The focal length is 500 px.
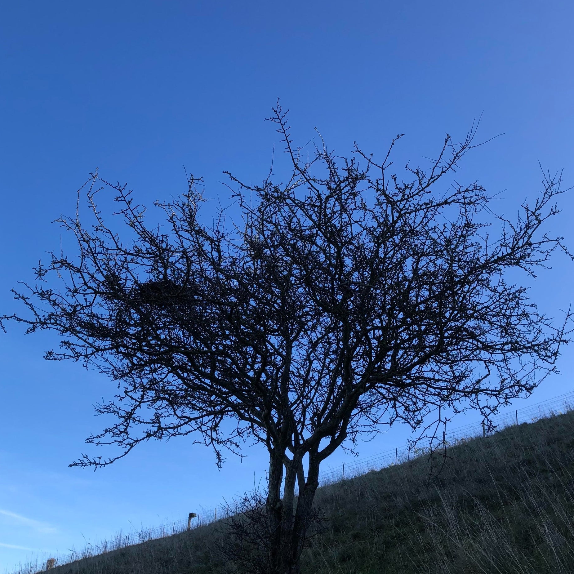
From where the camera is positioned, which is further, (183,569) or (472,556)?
(183,569)

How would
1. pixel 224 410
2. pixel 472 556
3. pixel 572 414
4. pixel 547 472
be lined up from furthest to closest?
pixel 572 414
pixel 547 472
pixel 224 410
pixel 472 556

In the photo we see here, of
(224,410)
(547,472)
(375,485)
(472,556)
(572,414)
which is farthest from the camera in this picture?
(572,414)

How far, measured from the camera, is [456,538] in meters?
5.69

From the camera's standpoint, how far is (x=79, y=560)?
1351 cm

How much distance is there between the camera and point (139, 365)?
579cm

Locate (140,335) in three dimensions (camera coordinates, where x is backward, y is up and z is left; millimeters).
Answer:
(-5606, -539, 1620)

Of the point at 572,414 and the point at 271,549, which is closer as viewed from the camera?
the point at 271,549

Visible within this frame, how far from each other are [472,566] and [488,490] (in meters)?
3.53

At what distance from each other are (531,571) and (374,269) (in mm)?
3108

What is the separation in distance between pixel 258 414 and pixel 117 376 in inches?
68.4

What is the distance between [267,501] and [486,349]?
2.94 metres

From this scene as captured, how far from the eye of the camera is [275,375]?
592cm

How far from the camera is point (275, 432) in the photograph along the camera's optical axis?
5.87 m

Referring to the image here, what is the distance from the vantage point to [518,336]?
5.64m

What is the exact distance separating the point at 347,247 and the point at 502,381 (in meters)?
2.21

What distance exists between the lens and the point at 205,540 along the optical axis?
10.2 meters

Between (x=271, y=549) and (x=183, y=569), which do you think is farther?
(x=183, y=569)

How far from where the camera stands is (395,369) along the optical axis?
569cm

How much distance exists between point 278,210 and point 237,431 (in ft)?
9.42

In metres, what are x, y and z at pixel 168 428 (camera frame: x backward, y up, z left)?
(-5.88, -1.63, 1.38)

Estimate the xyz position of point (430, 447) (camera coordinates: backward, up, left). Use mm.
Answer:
(-5366, -1707, -1526)

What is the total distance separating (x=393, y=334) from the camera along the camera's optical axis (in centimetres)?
549
